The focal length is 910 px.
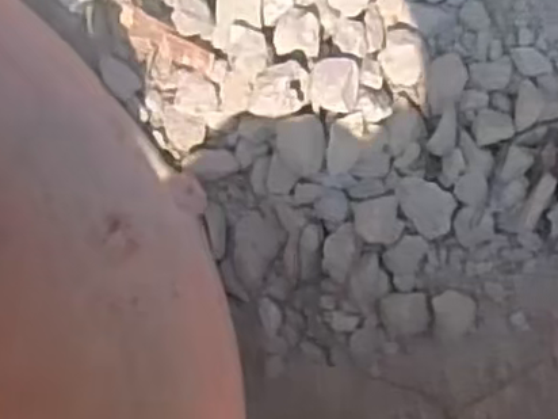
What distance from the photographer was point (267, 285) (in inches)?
18.13

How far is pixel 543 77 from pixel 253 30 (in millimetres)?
138

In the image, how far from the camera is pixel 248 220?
17.88 inches

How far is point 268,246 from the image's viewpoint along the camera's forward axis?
45.5 cm

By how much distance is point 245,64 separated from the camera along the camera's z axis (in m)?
0.421

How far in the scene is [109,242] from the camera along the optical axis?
450 millimetres

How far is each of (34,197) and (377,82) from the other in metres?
0.175

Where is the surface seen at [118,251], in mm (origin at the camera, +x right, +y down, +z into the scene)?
(-77, 19, 450)

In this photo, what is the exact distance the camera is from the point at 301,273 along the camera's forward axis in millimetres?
446

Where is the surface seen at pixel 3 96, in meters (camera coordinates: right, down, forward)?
(-0.128, -0.053, 0.431)

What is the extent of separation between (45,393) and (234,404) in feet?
0.323

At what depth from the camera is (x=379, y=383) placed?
0.463 m

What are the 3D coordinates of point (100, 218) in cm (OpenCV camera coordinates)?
(-8.5, 0.4, 45.0)

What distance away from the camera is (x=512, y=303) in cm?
44.9

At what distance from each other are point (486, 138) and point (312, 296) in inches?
4.65

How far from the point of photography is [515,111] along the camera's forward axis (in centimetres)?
41.8

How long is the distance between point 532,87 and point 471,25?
1.64 inches

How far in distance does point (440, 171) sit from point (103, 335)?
178 mm
